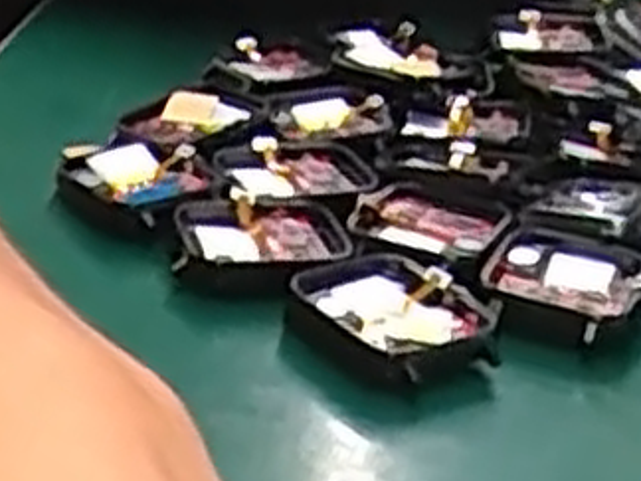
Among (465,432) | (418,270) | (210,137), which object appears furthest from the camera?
(210,137)

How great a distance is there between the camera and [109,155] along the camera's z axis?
401 millimetres

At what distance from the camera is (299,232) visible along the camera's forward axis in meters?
0.37

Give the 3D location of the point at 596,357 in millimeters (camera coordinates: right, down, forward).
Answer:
(63, 27, 339)

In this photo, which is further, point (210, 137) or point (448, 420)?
point (210, 137)

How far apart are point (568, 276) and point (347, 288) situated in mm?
61

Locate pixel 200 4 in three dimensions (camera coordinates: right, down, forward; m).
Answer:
(-0.046, -0.090, 0.532)

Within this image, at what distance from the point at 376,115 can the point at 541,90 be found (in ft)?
0.19

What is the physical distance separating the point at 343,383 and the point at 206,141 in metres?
0.12

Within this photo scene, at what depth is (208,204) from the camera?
37.4 centimetres

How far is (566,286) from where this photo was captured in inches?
14.27

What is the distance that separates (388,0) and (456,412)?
0.26m

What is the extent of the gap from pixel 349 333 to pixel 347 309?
11mm

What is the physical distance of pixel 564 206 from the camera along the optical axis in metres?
0.39

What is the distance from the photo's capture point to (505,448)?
0.31 metres

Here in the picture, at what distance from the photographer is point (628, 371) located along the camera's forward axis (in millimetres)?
339

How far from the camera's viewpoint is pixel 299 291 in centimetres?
33.9

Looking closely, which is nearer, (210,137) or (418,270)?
(418,270)

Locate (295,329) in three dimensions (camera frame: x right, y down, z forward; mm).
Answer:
(-6, 21, 337)

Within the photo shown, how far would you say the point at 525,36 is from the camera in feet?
1.75

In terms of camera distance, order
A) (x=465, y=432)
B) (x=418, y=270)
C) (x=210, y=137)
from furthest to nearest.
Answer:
(x=210, y=137), (x=418, y=270), (x=465, y=432)

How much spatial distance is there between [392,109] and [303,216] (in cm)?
9.2
